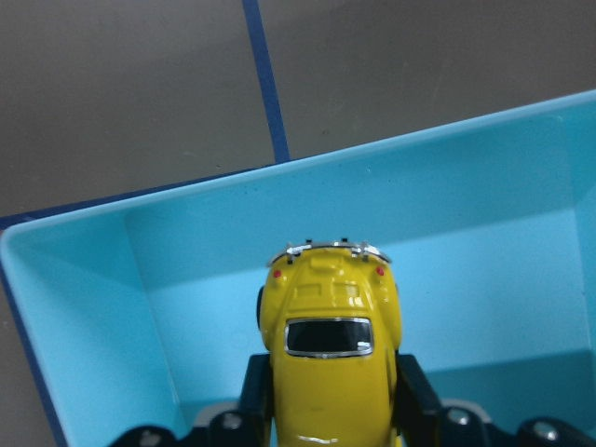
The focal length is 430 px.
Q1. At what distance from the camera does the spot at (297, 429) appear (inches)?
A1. Around 4.3 inches

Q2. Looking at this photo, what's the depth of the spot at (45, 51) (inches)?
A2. Around 11.9 inches

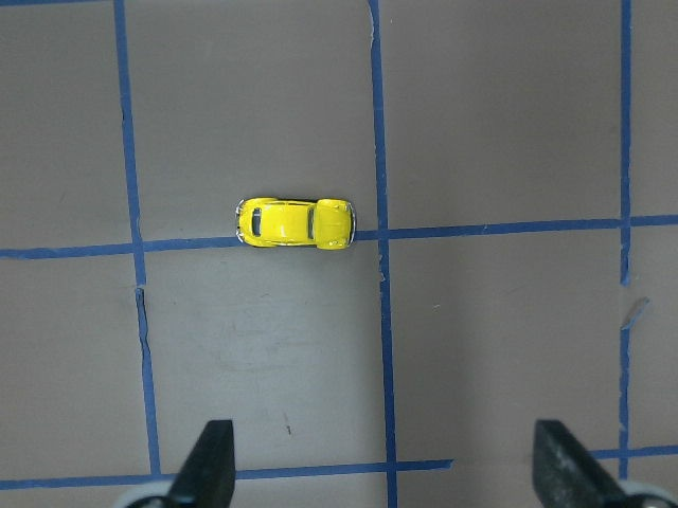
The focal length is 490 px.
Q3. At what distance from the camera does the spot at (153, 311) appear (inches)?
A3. Around 19.2 inches

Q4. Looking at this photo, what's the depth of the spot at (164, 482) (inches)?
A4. Around 19.8 inches

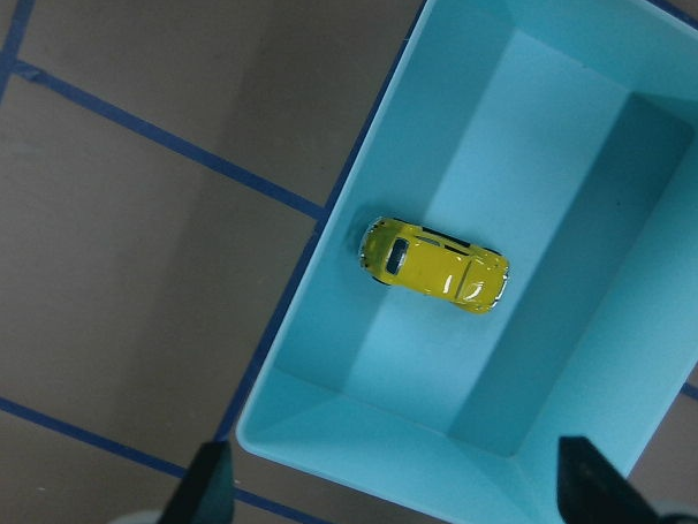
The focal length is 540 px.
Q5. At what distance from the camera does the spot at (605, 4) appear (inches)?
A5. Around 11.4 inches

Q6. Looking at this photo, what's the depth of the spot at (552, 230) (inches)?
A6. Around 15.8 inches

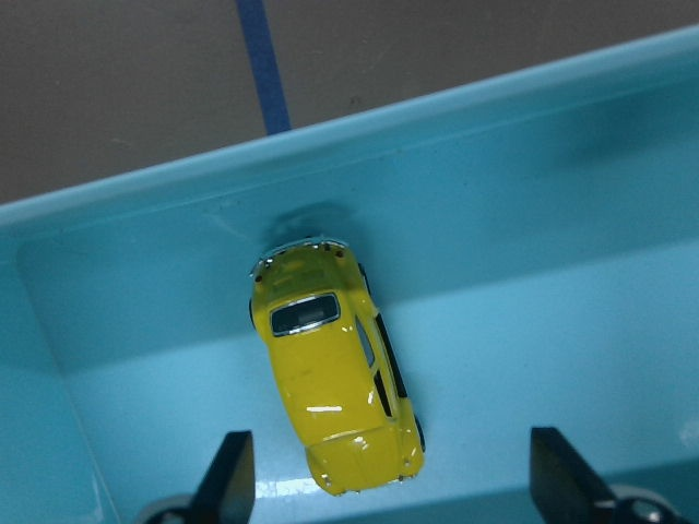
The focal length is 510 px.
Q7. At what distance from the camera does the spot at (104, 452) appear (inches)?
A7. Around 9.3 inches

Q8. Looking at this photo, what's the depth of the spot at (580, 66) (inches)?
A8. Around 3.8 inches

